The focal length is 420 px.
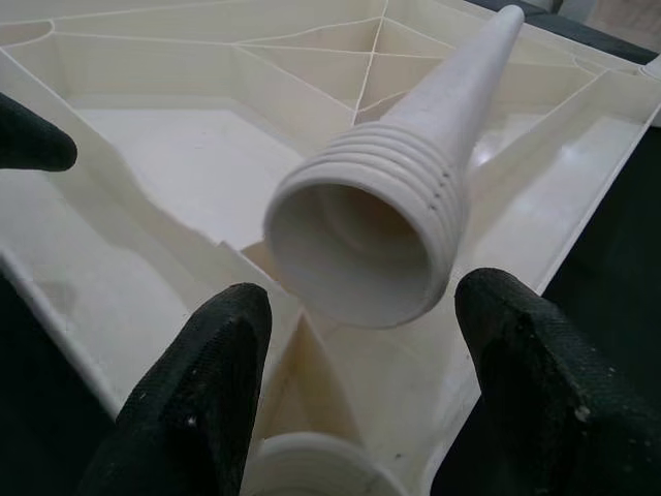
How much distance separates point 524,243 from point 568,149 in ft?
0.41

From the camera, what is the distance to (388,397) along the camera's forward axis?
132 mm

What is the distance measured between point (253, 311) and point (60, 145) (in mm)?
113

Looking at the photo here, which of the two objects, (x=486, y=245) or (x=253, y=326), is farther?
(x=486, y=245)

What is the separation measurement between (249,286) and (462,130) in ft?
0.29

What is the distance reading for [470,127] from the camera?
0.15m

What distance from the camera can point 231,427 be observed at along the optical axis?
0.234ft

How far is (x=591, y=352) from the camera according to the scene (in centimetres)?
6.4

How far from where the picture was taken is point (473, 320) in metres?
0.09

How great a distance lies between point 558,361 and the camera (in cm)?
6.2

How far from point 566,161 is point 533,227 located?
89mm

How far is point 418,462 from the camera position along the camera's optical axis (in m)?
0.12

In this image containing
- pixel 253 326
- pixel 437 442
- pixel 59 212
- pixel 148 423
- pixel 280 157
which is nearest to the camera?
pixel 148 423

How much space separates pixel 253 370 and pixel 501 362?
47mm

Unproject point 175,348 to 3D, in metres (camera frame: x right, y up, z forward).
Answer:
(-0.026, -0.018, 0.070)

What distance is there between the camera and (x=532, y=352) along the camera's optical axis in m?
0.07

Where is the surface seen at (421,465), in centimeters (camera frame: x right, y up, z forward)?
(2.6, -6.2, 11.7)

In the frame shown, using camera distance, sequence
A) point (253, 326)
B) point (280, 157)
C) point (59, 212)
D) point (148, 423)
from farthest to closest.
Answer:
1. point (280, 157)
2. point (59, 212)
3. point (253, 326)
4. point (148, 423)

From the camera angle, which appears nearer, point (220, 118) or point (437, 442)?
point (437, 442)

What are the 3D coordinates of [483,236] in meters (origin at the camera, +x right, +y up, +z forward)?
(0.078, 0.003, 0.211)

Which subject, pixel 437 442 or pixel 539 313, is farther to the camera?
pixel 437 442

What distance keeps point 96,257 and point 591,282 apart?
0.23 metres

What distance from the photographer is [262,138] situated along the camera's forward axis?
0.25 metres
